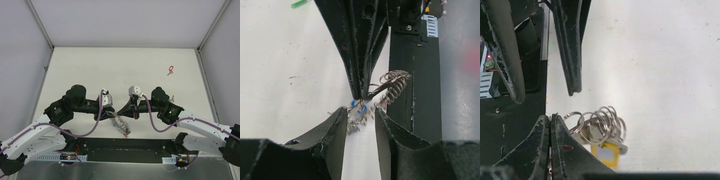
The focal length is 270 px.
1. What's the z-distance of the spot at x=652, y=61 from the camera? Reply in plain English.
I'd estimate 435 millimetres.
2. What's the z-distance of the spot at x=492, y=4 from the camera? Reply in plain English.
I'd estimate 124 millimetres.
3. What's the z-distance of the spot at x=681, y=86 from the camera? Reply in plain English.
I'd estimate 407 millimetres.
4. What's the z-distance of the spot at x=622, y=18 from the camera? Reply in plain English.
I'd estimate 494 millimetres.
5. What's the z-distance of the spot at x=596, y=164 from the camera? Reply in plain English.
I'd estimate 83 millimetres.
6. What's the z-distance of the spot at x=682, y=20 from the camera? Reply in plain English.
I'd estimate 476 millimetres.
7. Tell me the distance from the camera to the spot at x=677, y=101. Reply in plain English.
Somewhere near 395 millimetres.
